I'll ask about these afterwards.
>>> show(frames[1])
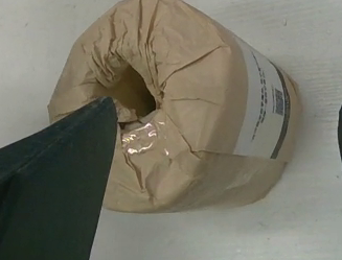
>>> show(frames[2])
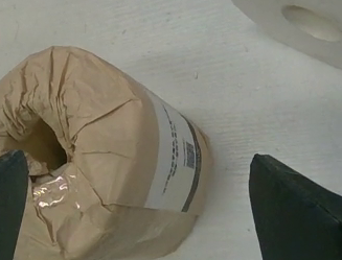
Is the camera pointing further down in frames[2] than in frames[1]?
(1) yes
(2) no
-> 2
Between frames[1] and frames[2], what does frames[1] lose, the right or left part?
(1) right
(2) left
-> 1
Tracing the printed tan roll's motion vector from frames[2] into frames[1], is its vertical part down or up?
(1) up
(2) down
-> 1
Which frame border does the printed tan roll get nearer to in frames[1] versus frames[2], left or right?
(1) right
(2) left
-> 1
